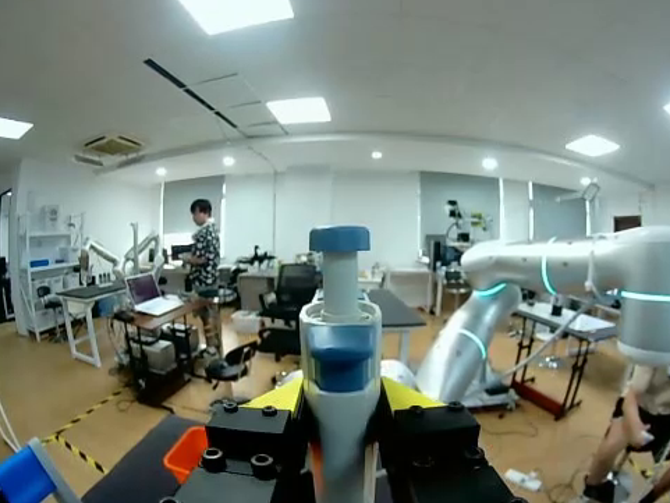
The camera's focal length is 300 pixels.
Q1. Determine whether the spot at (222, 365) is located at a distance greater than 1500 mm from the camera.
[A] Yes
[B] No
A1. [A] Yes

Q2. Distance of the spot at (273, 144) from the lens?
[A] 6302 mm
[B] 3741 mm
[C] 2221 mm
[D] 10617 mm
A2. [B] 3741 mm

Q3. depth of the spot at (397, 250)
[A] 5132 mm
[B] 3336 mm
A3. [A] 5132 mm

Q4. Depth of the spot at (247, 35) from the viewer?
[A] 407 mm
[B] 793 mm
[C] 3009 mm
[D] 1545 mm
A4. [D] 1545 mm

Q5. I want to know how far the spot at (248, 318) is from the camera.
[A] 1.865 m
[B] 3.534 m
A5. [B] 3.534 m

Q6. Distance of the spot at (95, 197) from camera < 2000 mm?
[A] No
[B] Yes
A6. [A] No

